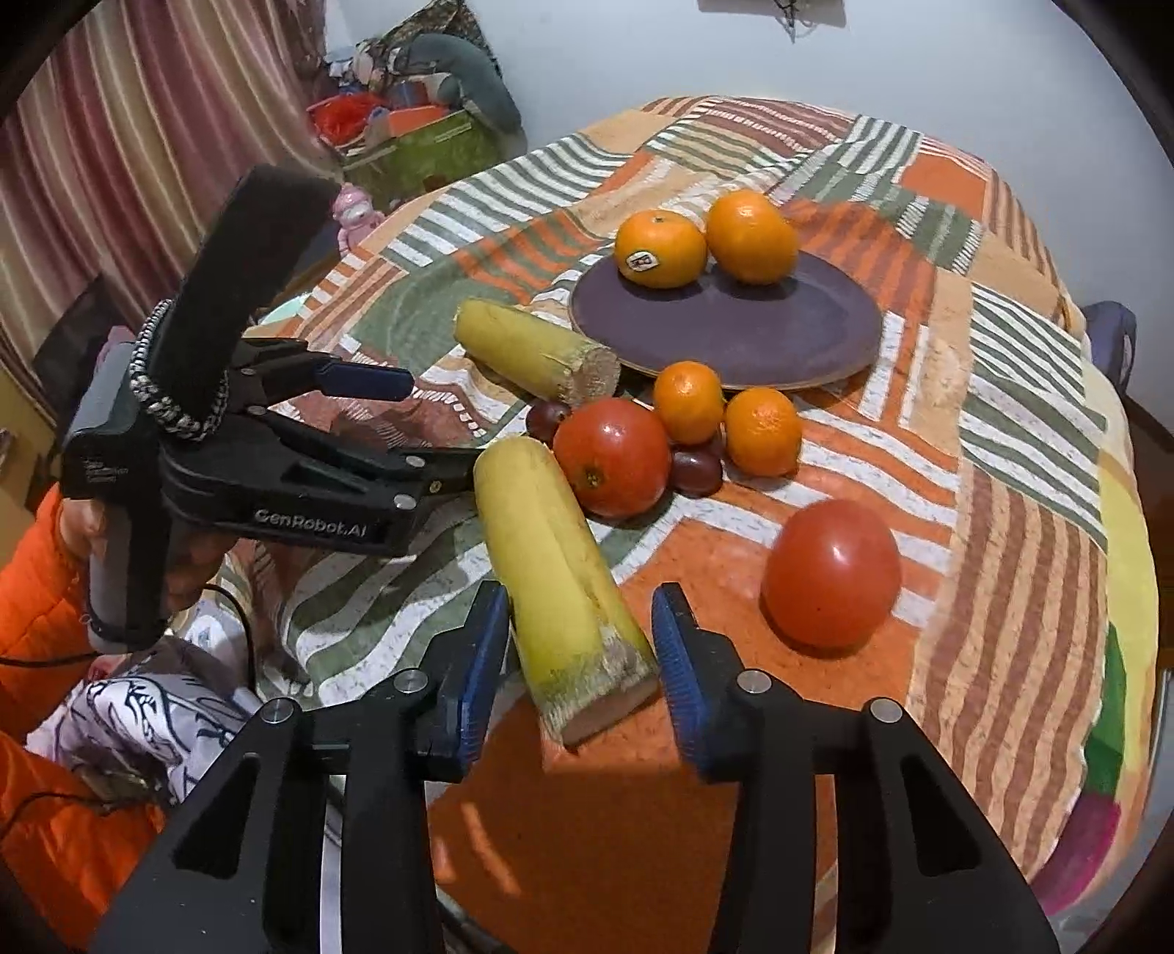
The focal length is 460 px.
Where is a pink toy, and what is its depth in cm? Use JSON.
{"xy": [356, 216], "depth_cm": 79.0}
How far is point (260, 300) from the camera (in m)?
0.090
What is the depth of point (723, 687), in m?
0.076
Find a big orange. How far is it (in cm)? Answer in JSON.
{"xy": [752, 240], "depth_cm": 23.0}
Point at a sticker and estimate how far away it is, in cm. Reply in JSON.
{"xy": [642, 260], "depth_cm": 25.2}
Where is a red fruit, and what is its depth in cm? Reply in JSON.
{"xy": [613, 455], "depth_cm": 16.1}
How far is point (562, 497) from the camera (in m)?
0.142
